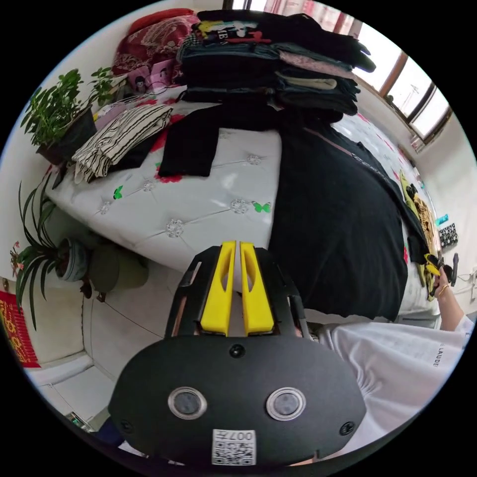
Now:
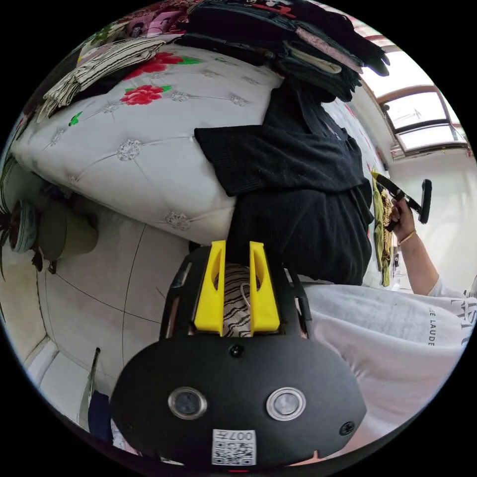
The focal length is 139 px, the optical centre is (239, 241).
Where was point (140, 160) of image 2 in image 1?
[185, 236]
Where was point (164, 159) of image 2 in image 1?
[203, 234]
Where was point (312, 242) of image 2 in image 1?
[338, 283]
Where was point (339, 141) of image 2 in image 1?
[357, 162]
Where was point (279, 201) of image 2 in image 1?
[302, 254]
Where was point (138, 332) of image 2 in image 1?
hidden
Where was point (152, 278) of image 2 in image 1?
hidden
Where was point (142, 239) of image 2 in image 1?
hidden
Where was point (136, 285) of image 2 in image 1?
hidden
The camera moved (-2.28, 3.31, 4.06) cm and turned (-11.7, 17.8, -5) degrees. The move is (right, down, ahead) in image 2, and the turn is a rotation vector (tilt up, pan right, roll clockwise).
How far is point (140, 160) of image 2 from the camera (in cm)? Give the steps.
Match in image 1: (185, 236)
Lens distortion: too large to triangulate
Estimated depth: about 10.9 cm
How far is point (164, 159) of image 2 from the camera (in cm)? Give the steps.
Match in image 1: (203, 234)
Lens distortion: too large to triangulate
Estimated depth: about 11.9 cm
